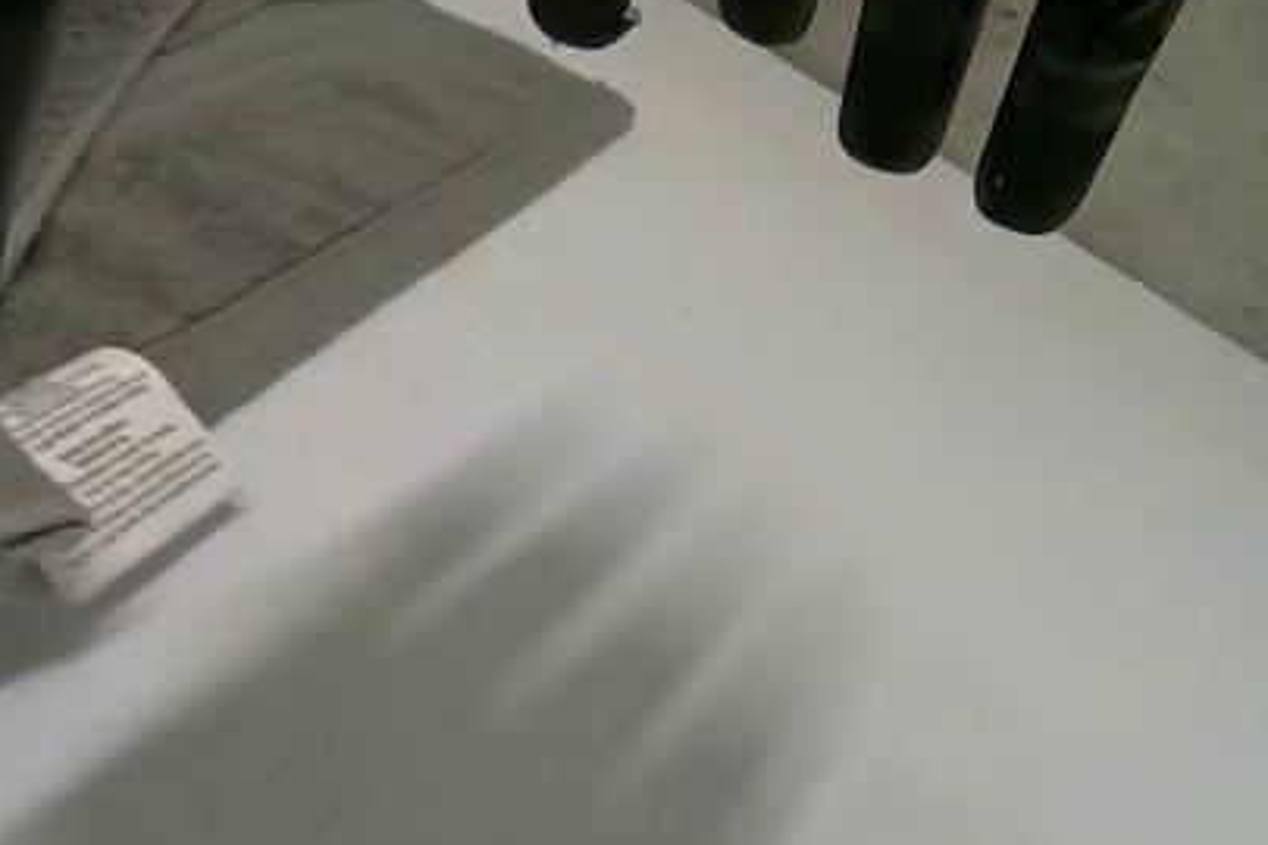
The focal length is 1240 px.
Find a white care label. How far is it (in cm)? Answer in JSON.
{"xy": [108, 427], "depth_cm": 21.2}
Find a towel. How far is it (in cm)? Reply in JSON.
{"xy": [267, 139], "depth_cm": 33.6}
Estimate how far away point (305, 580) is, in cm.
22.4
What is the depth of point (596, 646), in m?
0.242
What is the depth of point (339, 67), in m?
0.387
